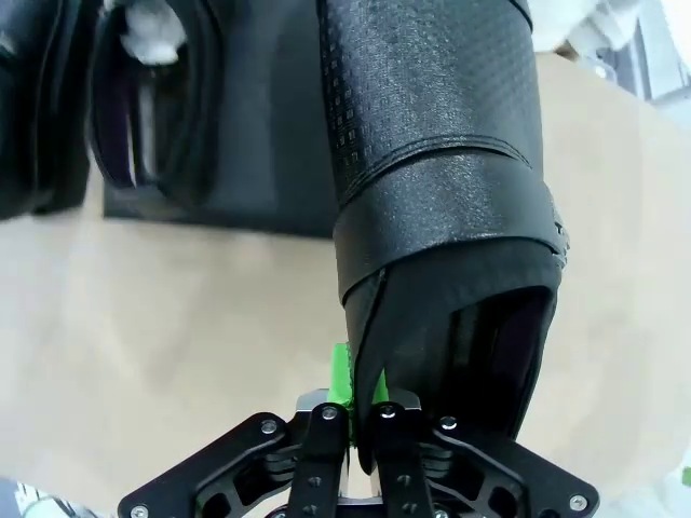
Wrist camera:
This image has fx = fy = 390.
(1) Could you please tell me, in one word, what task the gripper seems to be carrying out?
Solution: Grasping
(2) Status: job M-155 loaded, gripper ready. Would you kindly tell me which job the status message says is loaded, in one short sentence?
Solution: The loaded job is M-155.
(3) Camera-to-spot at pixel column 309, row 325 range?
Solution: The camera is 34.2 centimetres from the spot at pixel column 309, row 325.
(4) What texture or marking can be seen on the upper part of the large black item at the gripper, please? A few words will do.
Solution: Small embossed square-like pattern
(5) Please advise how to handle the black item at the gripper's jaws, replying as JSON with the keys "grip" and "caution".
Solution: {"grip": "hold the edge of the opening gently but firmly", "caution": "avoid creasing or scratching the black surface"}
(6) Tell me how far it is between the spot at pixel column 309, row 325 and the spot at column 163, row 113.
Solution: Estimated: 21.2 centimetres.
